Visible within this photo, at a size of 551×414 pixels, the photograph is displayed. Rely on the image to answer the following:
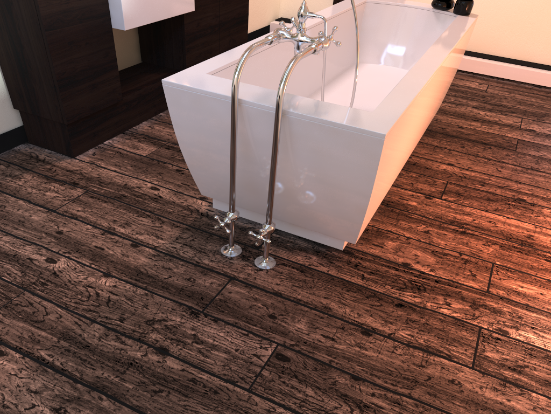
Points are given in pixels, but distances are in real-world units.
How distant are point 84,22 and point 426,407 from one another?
2.19 m

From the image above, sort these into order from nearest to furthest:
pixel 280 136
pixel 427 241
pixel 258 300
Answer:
pixel 280 136
pixel 258 300
pixel 427 241

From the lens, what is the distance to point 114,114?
8.80 feet

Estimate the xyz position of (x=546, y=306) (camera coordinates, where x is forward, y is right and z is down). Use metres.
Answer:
(1.83, 1.04, 0.31)

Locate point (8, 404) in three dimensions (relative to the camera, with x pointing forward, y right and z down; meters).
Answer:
(1.37, -0.77, 0.51)

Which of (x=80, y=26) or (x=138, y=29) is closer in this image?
(x=80, y=26)

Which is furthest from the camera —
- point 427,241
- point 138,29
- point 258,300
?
point 138,29

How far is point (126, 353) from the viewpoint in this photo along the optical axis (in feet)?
5.03

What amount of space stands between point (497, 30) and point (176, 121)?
3538 millimetres

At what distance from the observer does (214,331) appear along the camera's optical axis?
5.35 feet

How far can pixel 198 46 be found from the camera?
315 cm

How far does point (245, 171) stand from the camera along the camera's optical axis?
1.82m

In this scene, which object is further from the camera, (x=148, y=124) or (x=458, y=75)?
(x=458, y=75)

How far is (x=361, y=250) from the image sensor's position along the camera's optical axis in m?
2.03

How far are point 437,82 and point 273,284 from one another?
120cm

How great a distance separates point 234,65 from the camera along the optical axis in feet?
6.20

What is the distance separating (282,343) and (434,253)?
84cm

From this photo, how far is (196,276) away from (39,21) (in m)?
1.31

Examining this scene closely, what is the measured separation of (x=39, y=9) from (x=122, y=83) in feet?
2.79

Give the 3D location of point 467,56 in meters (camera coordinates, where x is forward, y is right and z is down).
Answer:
(4.18, 1.69, -1.48)

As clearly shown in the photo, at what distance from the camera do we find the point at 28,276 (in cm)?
178

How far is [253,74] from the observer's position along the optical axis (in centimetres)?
206

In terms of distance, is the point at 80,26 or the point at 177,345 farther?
the point at 80,26
